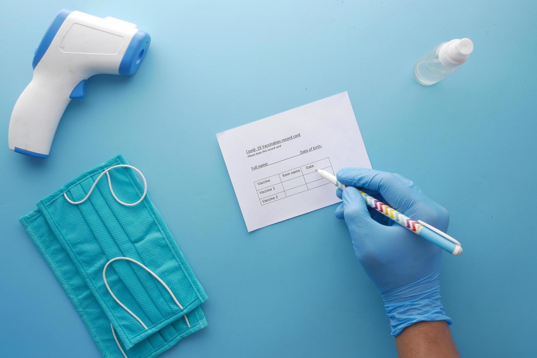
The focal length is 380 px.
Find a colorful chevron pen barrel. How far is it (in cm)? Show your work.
Pixel: (405, 219)
Edges: (317, 171), (462, 251)
Span in pixels = sqrt((462 - 317)^2 + (251 - 171)^2) = 166 px
Actual span ≈ 14.4 cm
Distance = focal length * actual span / span in pixels = 380 * 14.4 / 166 = 33.0 cm
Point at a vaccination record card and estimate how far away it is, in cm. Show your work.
Pixel: (291, 159)
Edges: (235, 194), (355, 118)
Span in pixels = sqrt((355 - 235)^2 + (194 - 118)^2) = 142 px
Actual span ≈ 14.6 cm
Distance = focal length * actual span / span in pixels = 380 * 14.6 / 142 = 39.1 cm
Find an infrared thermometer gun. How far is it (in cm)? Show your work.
Pixel: (71, 73)
Edges: (8, 141), (118, 20)
Span in pixels = sqrt((118 - 8)^2 + (141 - 20)^2) = 164 px
Actual span ≈ 16.1 cm
Distance = focal length * actual span / span in pixels = 380 * 16.1 / 164 = 37.3 cm
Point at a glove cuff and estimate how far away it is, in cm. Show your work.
Pixel: (415, 313)
Edges: (388, 317), (443, 308)
Span in pixels = sqrt((443 - 388)^2 + (317 - 308)^2) = 56 px
Actual span ≈ 5.4 cm
Distance = focal length * actual span / span in pixels = 380 * 5.4 / 56 = 36.6 cm
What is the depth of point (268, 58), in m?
0.397
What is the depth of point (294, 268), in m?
0.399
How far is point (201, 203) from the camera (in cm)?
40.0
